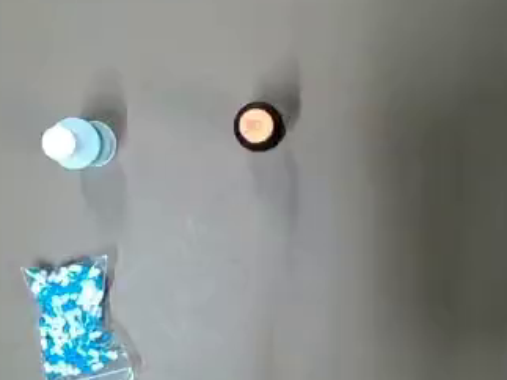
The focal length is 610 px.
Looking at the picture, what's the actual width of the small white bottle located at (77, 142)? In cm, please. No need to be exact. Just about 4 centimeters.
